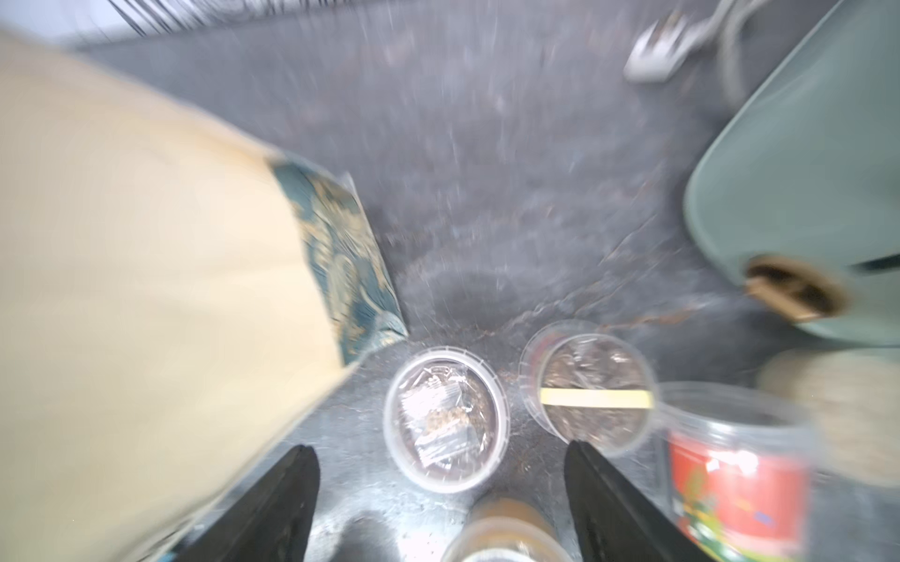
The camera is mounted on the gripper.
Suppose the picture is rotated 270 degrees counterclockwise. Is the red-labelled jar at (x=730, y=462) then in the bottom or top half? bottom
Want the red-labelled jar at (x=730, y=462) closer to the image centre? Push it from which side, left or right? right
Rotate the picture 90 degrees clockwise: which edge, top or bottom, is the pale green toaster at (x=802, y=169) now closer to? bottom
